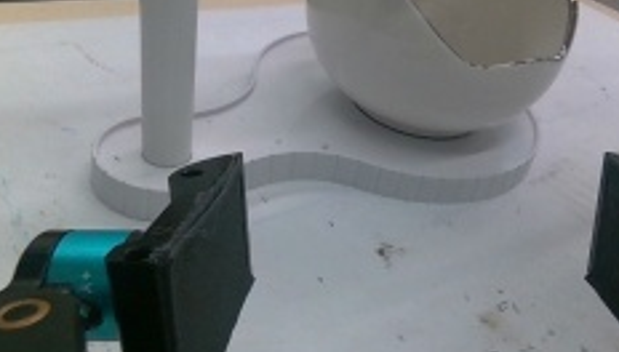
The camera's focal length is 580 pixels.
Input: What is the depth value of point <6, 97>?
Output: 28.5 centimeters, roughly.
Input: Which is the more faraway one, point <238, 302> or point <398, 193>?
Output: I think point <398, 193>.
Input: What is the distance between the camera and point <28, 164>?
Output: The depth is 24.9 centimeters.
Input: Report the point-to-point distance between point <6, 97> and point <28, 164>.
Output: I'd say 5.5 centimeters.
